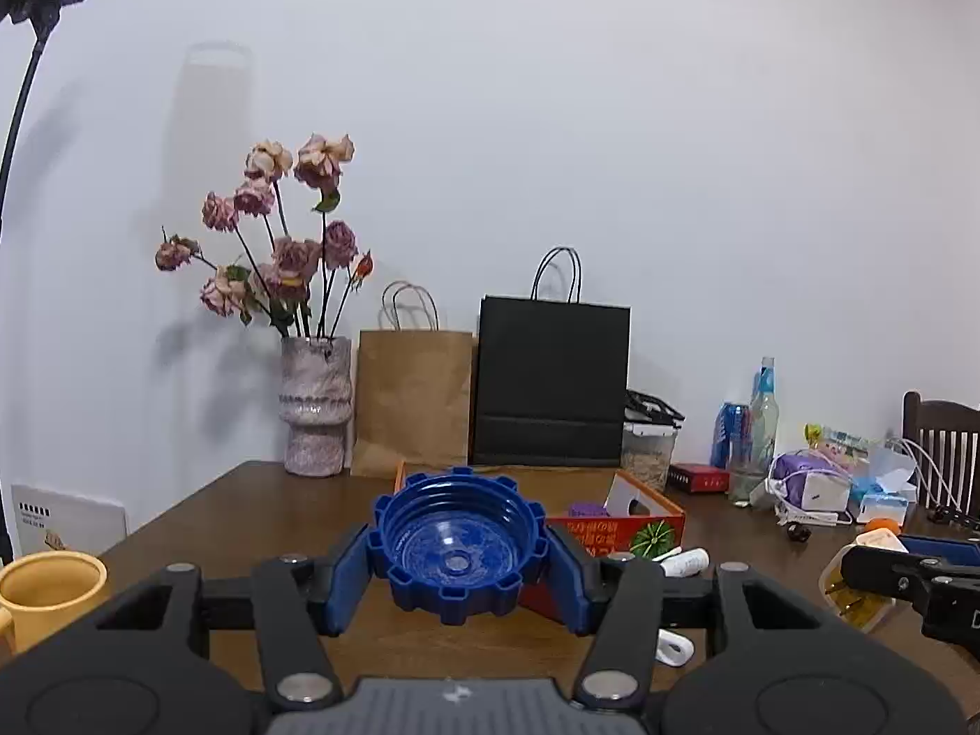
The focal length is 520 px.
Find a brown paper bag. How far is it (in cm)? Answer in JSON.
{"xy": [413, 374], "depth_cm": 90.6}
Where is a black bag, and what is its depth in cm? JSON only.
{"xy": [553, 361], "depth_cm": 85.4}
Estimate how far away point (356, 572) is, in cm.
12.2
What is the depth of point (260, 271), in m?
0.801
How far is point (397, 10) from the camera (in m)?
0.866
